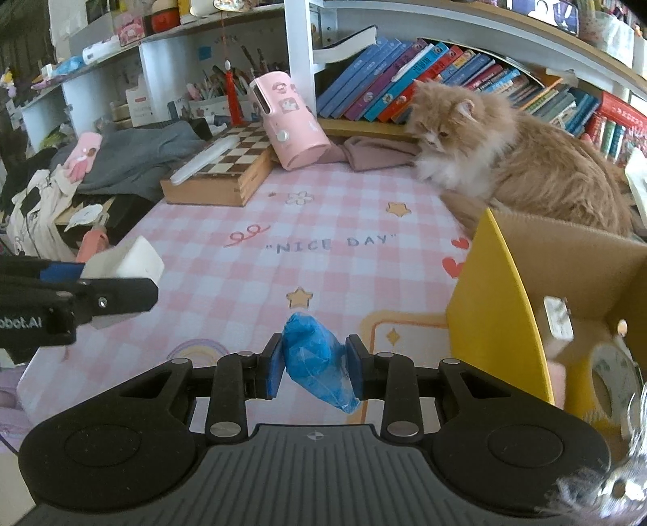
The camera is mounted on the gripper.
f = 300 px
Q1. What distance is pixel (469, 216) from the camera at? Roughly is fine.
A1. 359 millimeters

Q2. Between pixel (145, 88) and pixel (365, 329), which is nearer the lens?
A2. pixel (365, 329)

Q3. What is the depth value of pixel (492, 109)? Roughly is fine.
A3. 352 millimeters

